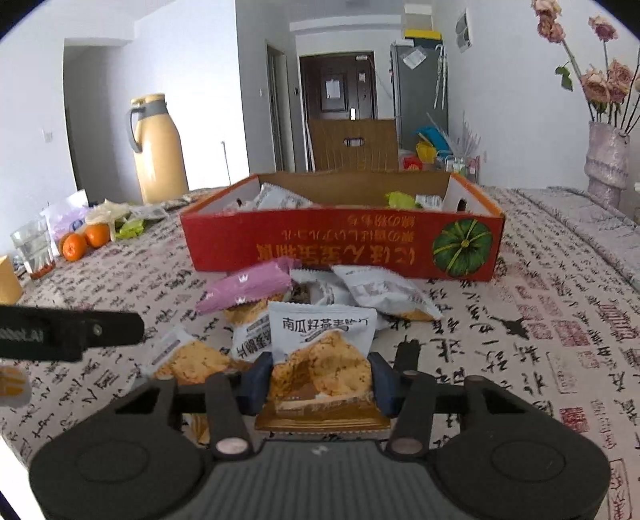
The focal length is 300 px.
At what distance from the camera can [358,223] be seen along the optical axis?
25.6 centimetres

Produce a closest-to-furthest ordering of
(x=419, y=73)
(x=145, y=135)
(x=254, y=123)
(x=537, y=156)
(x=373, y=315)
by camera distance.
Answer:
(x=373, y=315)
(x=145, y=135)
(x=537, y=156)
(x=419, y=73)
(x=254, y=123)

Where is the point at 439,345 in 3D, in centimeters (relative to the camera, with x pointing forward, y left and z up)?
(19.9, -8.5, -4.0)

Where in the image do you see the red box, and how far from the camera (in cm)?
(340,244), 27.2 cm

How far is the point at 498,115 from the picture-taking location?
1292mm

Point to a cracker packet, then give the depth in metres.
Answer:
(322, 352), 0.130 metres

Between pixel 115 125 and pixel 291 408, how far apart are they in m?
4.033

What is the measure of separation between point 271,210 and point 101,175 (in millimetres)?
4158

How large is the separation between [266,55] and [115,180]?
242.9 centimetres

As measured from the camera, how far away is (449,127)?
247.4cm

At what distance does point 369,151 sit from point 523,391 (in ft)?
4.024

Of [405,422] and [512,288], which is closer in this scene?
[405,422]

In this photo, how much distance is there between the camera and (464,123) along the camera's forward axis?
1.983 meters

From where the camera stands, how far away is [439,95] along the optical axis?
7.794ft

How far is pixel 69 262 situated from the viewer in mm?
420

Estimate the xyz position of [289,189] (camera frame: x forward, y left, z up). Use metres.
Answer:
(0.478, 0.052, 0.166)

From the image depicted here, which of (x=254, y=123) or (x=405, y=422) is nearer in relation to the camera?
(x=405, y=422)

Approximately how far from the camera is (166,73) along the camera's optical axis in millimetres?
2205

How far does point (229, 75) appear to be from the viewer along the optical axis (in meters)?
2.215
